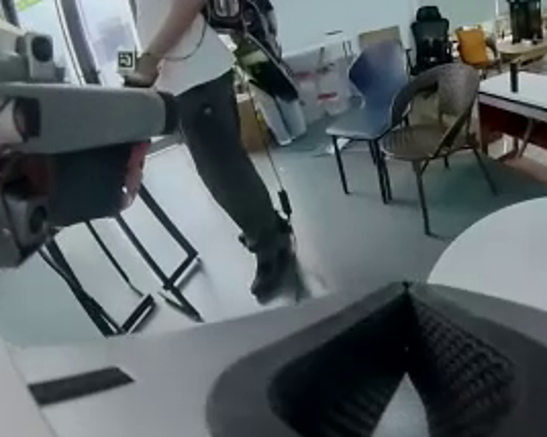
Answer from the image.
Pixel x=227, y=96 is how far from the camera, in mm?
about 1229 mm

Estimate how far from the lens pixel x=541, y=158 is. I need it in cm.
about 150.6 cm

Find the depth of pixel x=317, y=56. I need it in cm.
about 304.4 cm

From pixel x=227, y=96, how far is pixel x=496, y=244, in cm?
about 111.6 cm

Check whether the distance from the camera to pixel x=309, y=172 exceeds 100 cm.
yes

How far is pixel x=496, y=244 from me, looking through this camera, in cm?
about 40.6 cm

